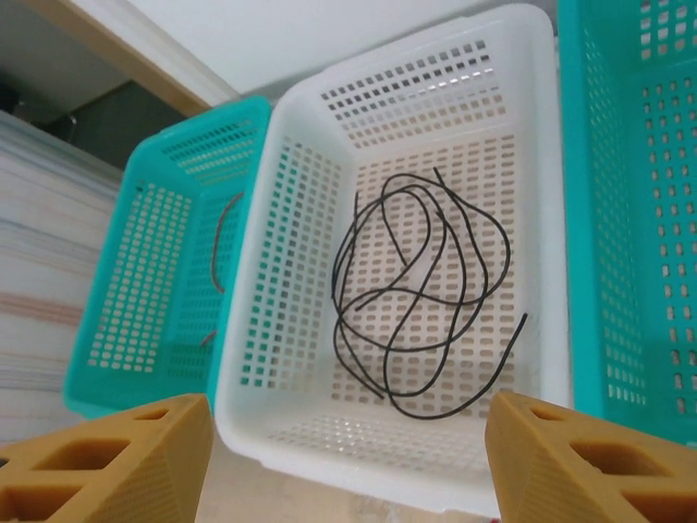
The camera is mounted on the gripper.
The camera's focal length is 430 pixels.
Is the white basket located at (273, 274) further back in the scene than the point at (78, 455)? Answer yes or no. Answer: yes
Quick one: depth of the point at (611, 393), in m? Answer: about 0.228 meters
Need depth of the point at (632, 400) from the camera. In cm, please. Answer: about 25.3 centimeters
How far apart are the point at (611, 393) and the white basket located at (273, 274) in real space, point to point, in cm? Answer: about 28.2 centimeters
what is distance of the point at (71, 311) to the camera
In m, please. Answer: about 0.714 meters
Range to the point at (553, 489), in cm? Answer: about 6.6 centimeters
